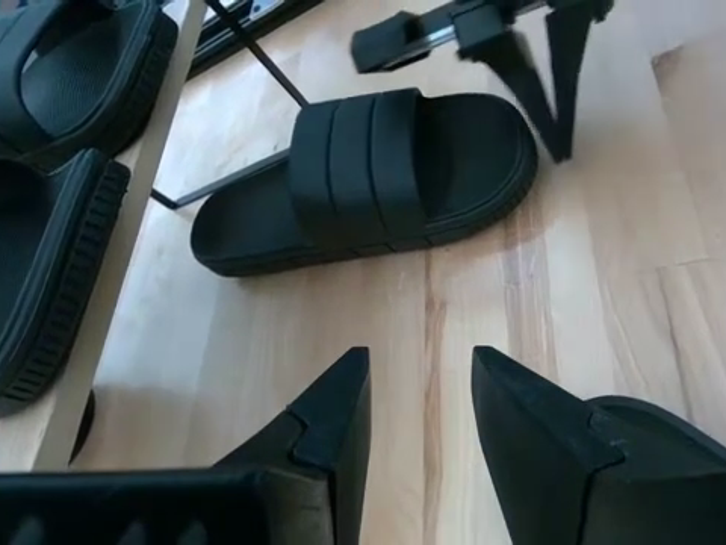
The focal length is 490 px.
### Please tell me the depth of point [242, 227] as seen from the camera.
Maybe 14.3 in.

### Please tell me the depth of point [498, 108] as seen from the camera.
Maybe 11.6 in.

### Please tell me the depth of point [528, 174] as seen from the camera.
Maybe 10.7 in.

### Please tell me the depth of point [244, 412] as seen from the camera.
Maybe 12.9 in.

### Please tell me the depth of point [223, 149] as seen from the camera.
Maybe 19.6 in.

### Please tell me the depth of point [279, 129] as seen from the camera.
Maybe 18.0 in.

